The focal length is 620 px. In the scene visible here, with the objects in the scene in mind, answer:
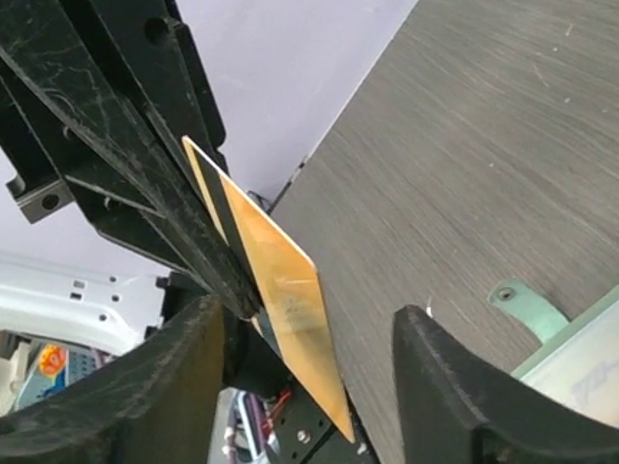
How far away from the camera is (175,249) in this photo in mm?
197

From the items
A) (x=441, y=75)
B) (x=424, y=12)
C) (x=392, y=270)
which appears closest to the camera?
(x=392, y=270)

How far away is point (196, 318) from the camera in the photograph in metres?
0.13

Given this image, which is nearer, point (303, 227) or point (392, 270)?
point (392, 270)

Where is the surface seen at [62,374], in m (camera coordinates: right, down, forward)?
(-0.379, 0.218, 0.951)

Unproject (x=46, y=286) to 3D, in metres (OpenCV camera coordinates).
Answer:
(-0.201, 0.042, 0.477)

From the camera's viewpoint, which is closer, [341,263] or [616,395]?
[616,395]

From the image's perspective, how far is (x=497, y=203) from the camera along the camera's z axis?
1.536 ft

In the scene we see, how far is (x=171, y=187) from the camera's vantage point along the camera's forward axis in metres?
0.17

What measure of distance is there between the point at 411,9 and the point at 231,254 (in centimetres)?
67.0

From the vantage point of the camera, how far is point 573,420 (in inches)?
2.99

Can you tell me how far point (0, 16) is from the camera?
15.8cm

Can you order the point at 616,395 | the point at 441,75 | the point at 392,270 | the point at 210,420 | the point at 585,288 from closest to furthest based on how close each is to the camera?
the point at 210,420
the point at 616,395
the point at 585,288
the point at 392,270
the point at 441,75

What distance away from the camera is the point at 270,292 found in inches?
6.65

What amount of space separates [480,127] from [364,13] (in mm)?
305

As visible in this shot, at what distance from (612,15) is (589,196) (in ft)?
0.48

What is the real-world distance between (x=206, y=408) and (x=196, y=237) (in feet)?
0.19

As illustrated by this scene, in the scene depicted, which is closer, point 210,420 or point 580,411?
point 210,420

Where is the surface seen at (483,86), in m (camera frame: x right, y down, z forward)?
(0.150, -0.125, 0.535)

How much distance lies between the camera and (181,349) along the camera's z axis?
10.6 cm

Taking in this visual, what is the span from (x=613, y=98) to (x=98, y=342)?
41.8cm

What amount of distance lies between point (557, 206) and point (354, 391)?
22.1 cm

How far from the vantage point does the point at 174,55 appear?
0.18m
